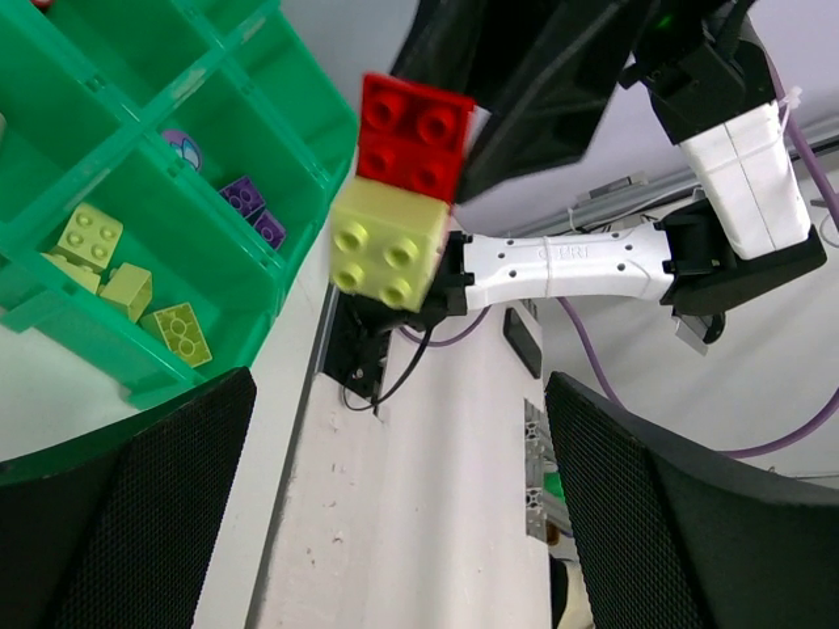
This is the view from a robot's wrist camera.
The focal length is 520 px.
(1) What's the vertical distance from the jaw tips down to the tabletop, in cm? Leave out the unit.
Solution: 27.5
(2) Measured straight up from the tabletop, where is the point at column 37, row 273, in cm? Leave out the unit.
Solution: 7.4
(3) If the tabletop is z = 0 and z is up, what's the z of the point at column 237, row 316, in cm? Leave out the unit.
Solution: 2.0
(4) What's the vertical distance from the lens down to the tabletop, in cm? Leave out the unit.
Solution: 36.0
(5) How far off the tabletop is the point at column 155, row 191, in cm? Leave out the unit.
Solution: 5.8
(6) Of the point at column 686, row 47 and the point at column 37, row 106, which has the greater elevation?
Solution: point at column 686, row 47
